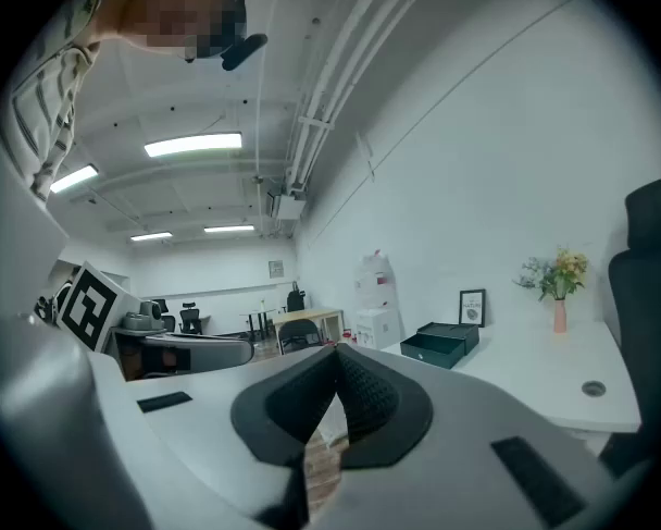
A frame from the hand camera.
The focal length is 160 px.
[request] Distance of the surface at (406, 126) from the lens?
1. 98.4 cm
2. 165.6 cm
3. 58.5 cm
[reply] 1
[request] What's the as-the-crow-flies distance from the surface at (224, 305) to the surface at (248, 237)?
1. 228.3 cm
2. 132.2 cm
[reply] 1
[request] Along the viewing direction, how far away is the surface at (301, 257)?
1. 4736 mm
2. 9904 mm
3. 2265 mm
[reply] 1
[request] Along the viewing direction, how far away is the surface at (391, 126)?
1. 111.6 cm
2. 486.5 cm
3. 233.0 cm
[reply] 1
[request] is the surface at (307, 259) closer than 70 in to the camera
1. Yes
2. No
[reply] 2
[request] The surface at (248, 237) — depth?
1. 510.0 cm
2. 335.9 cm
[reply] 1
